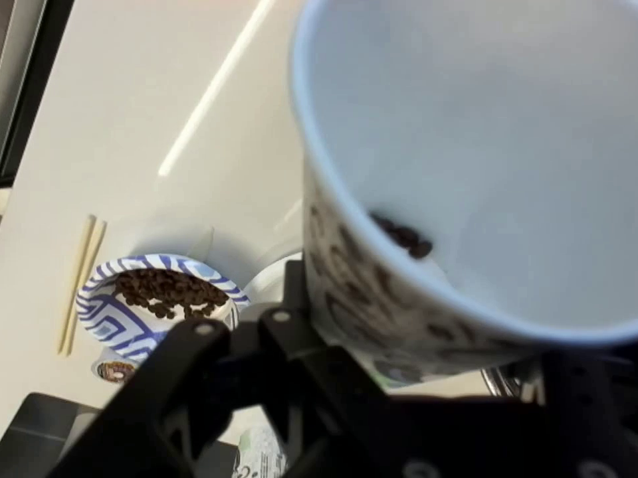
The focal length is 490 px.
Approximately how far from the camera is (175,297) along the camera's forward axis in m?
0.434

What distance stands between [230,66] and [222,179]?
0.089m

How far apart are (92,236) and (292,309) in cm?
33.0

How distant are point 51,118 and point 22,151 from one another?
0.258 feet

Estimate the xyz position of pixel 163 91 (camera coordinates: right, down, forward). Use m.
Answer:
(-0.100, -0.095, 0.310)

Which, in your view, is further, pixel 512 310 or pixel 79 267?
pixel 79 267

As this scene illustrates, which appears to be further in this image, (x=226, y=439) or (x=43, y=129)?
(x=226, y=439)

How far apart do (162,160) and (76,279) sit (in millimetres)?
170

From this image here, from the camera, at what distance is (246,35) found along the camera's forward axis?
0.941 ft

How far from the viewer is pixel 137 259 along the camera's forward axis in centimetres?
36.3

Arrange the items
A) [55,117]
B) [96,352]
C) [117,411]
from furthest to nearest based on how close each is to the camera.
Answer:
[96,352]
[55,117]
[117,411]

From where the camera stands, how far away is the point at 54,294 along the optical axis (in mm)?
456

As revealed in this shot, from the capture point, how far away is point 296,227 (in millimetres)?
399

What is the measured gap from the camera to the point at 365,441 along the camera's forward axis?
74 millimetres

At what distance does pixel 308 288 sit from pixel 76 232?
0.326 m

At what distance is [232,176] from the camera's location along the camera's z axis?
359mm

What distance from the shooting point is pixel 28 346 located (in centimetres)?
52.0

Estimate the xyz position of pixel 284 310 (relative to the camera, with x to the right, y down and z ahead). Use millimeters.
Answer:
(-9, 19, 126)

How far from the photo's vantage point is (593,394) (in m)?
0.091

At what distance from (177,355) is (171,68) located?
24.2 centimetres

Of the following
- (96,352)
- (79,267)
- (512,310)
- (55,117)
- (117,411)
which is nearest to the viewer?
(117,411)

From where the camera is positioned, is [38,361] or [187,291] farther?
[38,361]

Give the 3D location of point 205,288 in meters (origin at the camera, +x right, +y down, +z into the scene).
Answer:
(-0.100, 0.043, 0.423)
